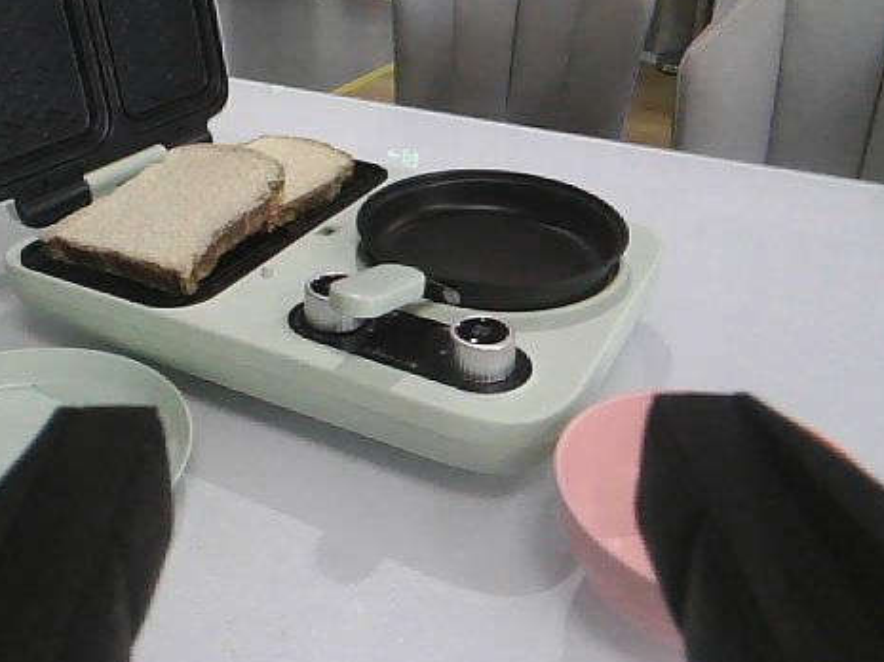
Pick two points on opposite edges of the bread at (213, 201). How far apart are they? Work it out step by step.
True span ≈ 13.1 cm
Edge pixels: (104, 271), (275, 162)
Span in the image = √((275 − 104)² + (271 − 162)²) = 203 px
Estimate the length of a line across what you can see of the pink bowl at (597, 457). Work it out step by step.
True span ≈ 9.4 cm
Edge pixels: (601, 403), (624, 615)
Span in the image = √((624 − 601)² + (615 − 403)²) = 213 px
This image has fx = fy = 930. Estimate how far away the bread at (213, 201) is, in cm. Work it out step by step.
Distance from the camera = focal length × true span / span in the image = 930 × 13.1 / 203 = 60.0 cm
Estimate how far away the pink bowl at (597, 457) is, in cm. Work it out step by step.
Distance from the camera = focal length × true span / span in the image = 930 × 9.4 / 213 = 41.0 cm
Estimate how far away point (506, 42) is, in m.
1.843
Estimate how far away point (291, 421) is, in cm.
50.9
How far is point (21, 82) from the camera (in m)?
0.586
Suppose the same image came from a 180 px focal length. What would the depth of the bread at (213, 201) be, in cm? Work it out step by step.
Distance from the camera = focal length × true span / span in the image = 180 × 13.1 / 203 = 11.6 cm
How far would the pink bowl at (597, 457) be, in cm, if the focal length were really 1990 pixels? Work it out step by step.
Distance from the camera = focal length × true span / span in the image = 1990 × 9.4 / 213 = 87.8 cm
